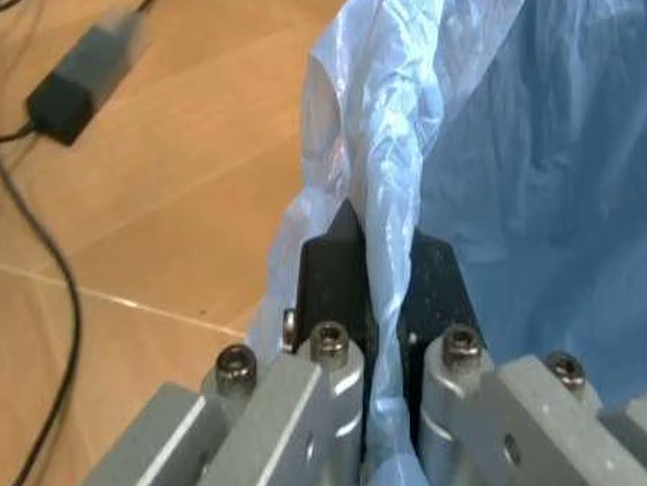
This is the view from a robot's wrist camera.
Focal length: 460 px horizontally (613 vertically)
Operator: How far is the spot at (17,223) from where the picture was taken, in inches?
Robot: 19.0 in.
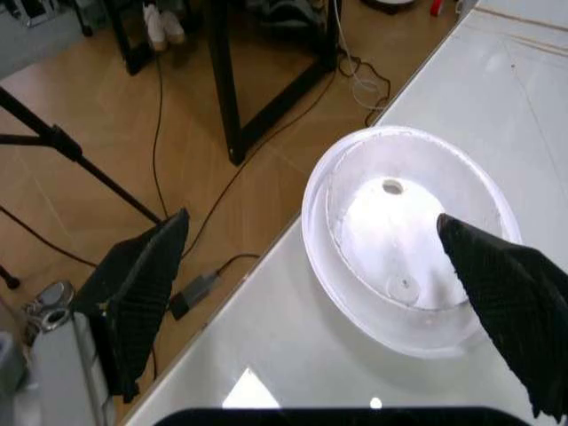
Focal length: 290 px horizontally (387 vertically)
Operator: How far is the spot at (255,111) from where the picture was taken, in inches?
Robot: 57.2 in.
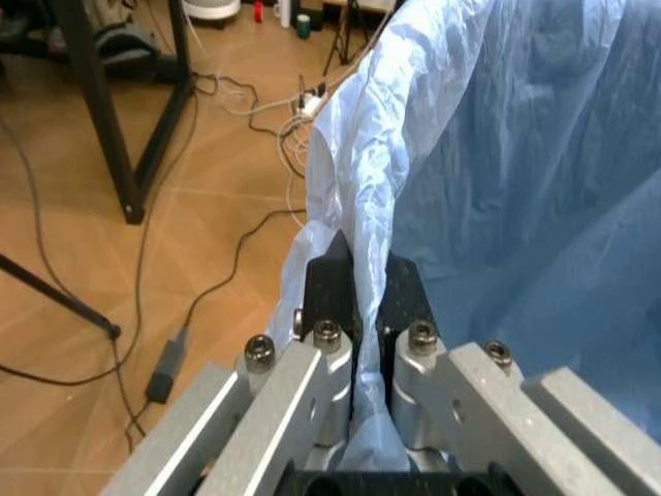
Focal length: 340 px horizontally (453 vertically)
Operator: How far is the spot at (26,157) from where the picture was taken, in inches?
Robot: 51.3 in.
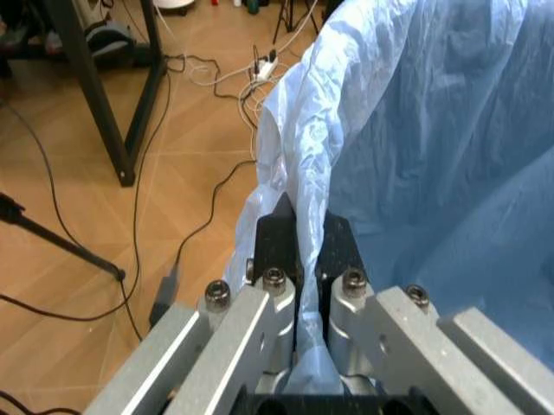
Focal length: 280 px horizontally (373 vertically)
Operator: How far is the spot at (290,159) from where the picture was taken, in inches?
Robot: 4.4 in.
